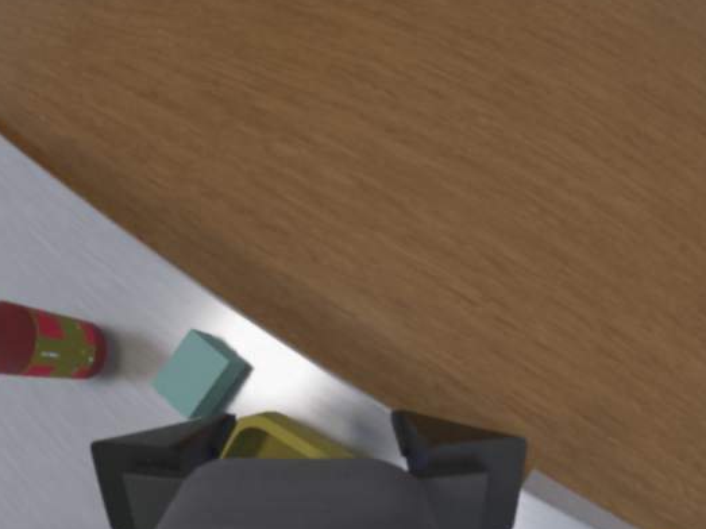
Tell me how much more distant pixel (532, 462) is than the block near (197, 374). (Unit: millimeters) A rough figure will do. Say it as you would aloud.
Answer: six hundred ninety-five millimetres
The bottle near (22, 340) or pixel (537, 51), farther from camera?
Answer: pixel (537, 51)
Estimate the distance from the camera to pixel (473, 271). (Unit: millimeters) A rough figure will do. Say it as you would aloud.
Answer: one thousand eighty-three millimetres
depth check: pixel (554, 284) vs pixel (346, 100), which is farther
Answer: pixel (346, 100)
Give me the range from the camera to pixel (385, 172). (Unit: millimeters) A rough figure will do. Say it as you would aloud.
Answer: one thousand one hundred sixty-nine millimetres
